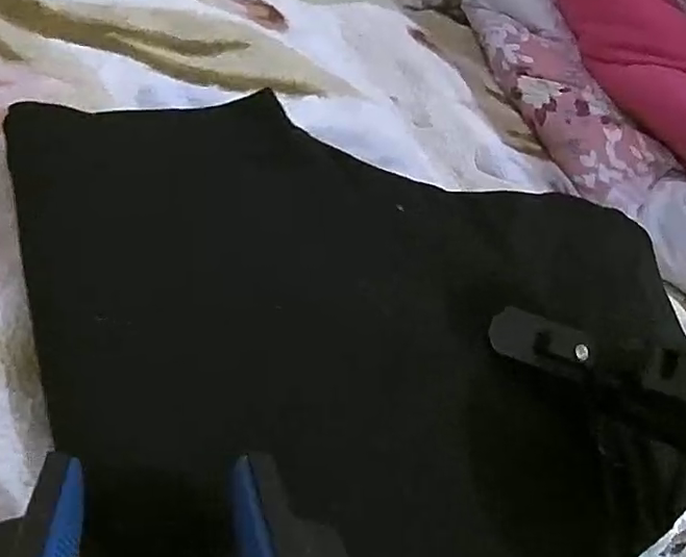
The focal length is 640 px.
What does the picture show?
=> A black garment, which looks like folded pants, lies on a patterned bedspread with gripper jaws in view.
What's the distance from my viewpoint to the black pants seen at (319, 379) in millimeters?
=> Around 191mm
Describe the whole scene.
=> A black garment that looks like folded pants is spread out on a pale, patterned bedspread. Pink and floral fabric lies at the top right. Blue-padded gripper jaws show at the bottom left, and a black mechanical part reaches in from the right.
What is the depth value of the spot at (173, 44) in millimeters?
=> Around 298mm
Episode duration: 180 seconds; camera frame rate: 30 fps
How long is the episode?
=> 180 seconds
